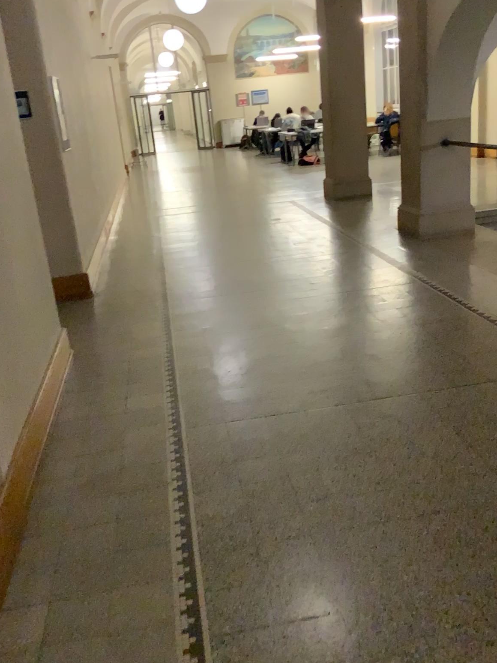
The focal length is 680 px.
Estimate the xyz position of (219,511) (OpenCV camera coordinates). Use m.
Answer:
(-0.11, 0.69, 2.63)

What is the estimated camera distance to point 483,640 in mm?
1899

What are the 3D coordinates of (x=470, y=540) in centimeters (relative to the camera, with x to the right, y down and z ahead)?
(76, 71, 232)

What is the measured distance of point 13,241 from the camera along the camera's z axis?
3238mm

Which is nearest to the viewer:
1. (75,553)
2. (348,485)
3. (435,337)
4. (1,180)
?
(75,553)

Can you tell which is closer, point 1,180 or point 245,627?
point 245,627

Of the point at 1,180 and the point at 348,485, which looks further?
the point at 1,180

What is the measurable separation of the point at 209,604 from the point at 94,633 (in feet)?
1.17

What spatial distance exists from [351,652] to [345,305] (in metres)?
3.28

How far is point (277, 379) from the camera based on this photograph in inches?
150

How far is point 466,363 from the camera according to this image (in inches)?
147

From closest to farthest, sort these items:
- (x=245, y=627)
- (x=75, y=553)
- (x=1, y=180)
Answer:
(x=245, y=627) < (x=75, y=553) < (x=1, y=180)

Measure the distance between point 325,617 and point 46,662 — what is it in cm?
82

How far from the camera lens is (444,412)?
3238mm

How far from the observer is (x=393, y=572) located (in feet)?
7.21

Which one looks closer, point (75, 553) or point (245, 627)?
point (245, 627)

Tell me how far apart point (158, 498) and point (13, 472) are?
593 millimetres

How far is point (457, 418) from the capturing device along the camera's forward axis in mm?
3163

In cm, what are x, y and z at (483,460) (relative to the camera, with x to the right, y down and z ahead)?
(97, 53, 279)

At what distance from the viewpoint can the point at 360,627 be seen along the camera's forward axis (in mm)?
1985

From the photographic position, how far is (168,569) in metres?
2.34

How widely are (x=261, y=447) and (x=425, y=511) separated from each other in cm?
85

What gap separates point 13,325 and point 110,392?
3.10ft
